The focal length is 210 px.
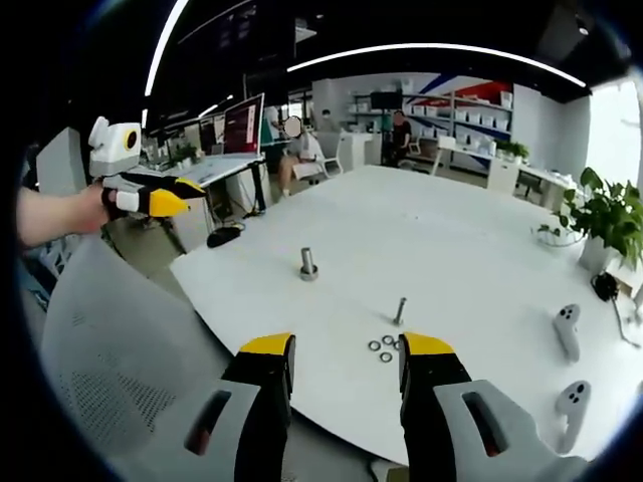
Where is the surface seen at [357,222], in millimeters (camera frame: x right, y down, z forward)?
(54, -58, 612)

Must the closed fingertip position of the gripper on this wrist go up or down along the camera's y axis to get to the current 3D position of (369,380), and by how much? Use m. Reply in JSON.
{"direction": "down", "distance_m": 0.127}

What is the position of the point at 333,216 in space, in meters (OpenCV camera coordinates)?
(-0.016, -0.079, 0.648)

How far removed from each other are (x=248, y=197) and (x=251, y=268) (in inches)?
78.19

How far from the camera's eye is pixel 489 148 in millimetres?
2312

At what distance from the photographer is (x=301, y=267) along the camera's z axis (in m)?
0.414

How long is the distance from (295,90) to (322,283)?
7.211m

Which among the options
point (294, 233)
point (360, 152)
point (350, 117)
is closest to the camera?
point (294, 233)

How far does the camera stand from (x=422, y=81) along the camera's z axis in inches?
159.24

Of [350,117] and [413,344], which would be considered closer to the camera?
[413,344]

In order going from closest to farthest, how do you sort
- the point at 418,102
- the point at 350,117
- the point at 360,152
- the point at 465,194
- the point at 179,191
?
the point at 179,191 < the point at 465,194 < the point at 360,152 < the point at 418,102 < the point at 350,117

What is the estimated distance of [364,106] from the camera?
201.99 inches

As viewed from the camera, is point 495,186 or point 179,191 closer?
point 179,191

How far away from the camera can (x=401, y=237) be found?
0.532 metres

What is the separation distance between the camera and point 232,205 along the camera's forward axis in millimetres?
2369

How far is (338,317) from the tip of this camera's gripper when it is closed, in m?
0.217

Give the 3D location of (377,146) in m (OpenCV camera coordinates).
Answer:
(0.760, -1.883, 3.823)

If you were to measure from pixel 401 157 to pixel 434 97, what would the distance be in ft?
7.216

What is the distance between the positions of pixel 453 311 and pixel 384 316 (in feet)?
0.416

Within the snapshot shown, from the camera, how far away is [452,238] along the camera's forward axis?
51.7cm

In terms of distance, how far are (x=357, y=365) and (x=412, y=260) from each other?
0.269 m

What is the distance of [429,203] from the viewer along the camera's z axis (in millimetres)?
723

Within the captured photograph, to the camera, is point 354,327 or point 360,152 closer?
point 354,327

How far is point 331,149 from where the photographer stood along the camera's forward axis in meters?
2.817

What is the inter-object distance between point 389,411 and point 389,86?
20.905 ft

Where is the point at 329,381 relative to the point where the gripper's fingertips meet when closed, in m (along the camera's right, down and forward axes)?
(-0.024, 0.129, 0.112)

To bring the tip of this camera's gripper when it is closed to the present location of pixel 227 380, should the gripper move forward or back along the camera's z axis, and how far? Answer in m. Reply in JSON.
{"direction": "back", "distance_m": 0.067}
